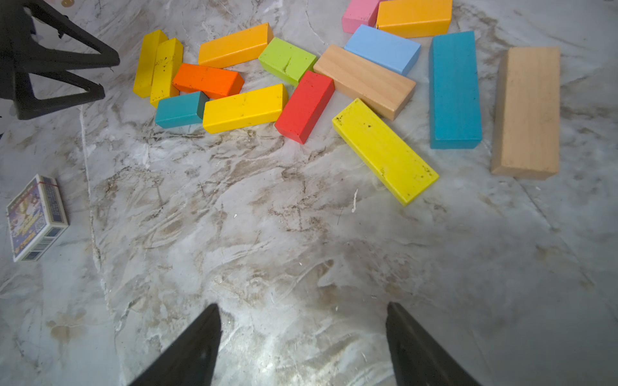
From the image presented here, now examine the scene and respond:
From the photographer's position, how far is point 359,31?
0.660ft

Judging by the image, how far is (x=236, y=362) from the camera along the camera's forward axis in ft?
0.556

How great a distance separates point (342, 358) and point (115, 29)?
547 millimetres

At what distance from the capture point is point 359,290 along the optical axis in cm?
15.8

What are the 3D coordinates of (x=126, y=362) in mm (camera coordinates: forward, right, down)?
(196, -161, 144)

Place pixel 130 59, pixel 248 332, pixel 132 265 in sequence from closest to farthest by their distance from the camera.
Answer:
pixel 248 332 → pixel 132 265 → pixel 130 59

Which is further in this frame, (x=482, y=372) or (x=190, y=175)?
(x=190, y=175)

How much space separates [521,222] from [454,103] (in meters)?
0.088

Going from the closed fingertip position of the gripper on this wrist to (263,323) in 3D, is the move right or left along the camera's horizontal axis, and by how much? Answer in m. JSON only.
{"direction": "left", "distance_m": 0.033}

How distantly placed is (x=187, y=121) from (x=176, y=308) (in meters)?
0.182

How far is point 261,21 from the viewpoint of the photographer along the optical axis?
266mm

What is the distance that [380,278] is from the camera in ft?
0.514

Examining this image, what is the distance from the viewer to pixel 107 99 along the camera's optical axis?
1.040ft

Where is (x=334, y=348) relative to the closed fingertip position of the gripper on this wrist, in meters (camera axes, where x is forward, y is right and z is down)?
(0.058, 0.020, 0.052)

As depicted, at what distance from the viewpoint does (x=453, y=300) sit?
141mm

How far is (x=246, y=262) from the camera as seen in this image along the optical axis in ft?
0.619

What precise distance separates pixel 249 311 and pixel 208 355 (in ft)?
0.326

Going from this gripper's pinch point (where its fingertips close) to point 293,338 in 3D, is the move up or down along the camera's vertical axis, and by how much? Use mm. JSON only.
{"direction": "down", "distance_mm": 52}

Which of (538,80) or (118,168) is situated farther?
(118,168)

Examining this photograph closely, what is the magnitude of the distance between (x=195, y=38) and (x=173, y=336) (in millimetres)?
333

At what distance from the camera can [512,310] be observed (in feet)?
0.433

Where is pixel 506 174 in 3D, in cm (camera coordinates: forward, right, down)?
(14.9, 13.9, -1.1)

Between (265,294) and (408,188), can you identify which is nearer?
(408,188)

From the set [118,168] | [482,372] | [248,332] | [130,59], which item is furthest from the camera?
[130,59]

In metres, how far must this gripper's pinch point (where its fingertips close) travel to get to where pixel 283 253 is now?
0.088

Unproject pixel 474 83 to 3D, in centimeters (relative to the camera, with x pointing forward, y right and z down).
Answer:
(15.9, 12.5, -7.4)

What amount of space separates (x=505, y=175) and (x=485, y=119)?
43 mm
